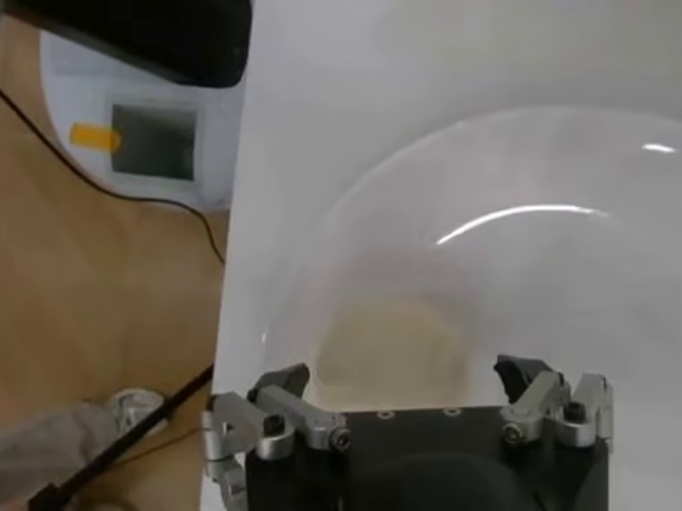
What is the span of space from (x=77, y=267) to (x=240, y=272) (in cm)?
106.6

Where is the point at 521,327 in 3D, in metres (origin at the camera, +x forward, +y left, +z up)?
(0.244, -0.099, -0.039)

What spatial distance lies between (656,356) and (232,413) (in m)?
0.217

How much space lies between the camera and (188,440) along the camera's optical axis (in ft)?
3.686

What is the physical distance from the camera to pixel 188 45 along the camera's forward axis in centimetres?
75.3

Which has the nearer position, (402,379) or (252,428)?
(252,428)

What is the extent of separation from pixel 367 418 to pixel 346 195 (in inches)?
5.09

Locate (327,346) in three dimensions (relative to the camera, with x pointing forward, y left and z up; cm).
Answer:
(25.9, 0.7, -5.1)

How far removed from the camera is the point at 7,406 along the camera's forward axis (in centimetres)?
120.8

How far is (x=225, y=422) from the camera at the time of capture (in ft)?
0.568

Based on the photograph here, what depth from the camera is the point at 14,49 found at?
120.6 cm

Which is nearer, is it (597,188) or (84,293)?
(597,188)

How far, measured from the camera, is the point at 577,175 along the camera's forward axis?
0.231m

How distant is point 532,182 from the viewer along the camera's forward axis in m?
0.236

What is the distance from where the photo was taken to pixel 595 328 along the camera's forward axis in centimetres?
23.6

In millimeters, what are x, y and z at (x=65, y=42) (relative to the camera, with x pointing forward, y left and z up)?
(851, 484, 376)

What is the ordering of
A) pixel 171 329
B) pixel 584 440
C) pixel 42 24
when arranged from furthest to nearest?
pixel 171 329
pixel 42 24
pixel 584 440

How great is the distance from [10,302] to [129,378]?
36.9cm

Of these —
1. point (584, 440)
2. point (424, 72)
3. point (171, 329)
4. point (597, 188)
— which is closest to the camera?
point (584, 440)

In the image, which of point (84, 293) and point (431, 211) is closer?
point (431, 211)

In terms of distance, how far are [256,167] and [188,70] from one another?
594mm

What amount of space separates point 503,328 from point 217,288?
36.87 inches

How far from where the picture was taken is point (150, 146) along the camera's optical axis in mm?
846
